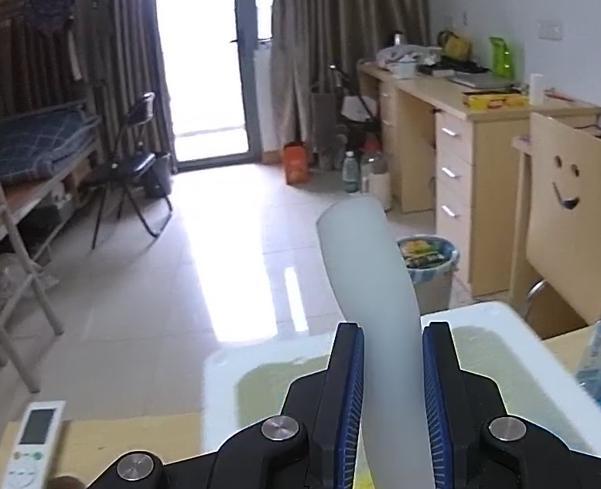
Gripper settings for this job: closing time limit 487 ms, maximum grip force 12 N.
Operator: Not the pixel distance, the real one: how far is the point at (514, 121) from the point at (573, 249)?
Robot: 0.7 metres
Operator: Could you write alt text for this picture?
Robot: A black two-fingered gripper holds a pale, rounded cylindrical object above a table in a room with a bed, desks and a bright glass door.
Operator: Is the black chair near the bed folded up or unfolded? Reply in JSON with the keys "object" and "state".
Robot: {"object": "black chair", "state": "unfolded"}
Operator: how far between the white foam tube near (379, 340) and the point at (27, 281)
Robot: 2.0 metres
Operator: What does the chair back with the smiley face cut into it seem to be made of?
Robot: It seems to be made of light-coloured wood.
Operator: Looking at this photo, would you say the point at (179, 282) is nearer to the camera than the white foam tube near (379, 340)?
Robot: Nope
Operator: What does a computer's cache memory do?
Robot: It keeps recently or frequently used data close to the processor so that it can be reached faster.
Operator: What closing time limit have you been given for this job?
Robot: The closing time limit is 487 ms.
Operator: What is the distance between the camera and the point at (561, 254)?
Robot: 1.0 metres
